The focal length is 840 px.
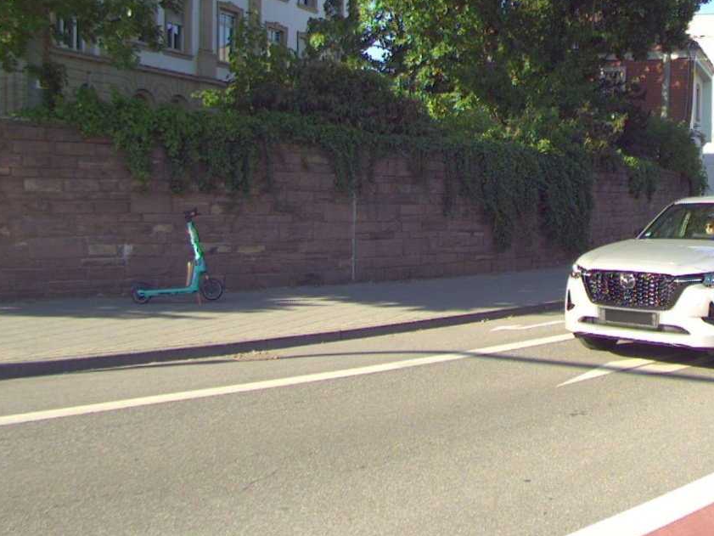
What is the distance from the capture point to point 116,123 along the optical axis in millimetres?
11942

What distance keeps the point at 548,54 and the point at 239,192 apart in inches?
544

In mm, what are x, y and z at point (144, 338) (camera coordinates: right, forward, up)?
(-2196, 9138, -694)

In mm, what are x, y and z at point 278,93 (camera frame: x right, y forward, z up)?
(-1297, 14189, 2833)

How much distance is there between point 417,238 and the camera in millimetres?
15039

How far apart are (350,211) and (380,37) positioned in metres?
16.5

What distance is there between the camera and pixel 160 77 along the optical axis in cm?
3711

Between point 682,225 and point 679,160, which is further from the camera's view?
point 679,160

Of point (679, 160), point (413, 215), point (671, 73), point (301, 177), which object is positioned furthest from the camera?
point (671, 73)

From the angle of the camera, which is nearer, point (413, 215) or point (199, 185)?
point (199, 185)

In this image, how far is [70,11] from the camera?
1161 cm

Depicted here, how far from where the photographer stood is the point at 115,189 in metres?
12.1

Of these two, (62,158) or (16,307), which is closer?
(16,307)

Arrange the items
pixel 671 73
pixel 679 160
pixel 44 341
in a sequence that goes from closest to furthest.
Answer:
1. pixel 44 341
2. pixel 679 160
3. pixel 671 73

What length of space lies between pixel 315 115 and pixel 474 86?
9.52 metres

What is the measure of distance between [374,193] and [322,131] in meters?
1.47

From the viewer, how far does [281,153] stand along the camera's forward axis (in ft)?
43.5

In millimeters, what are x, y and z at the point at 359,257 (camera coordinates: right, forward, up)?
(63, 14294, 176)

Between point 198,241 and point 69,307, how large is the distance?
186 centimetres

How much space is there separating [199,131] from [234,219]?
1389 mm

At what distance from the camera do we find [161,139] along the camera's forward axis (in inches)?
481

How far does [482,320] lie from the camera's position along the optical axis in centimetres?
1115

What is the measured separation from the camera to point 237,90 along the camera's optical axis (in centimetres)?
1702
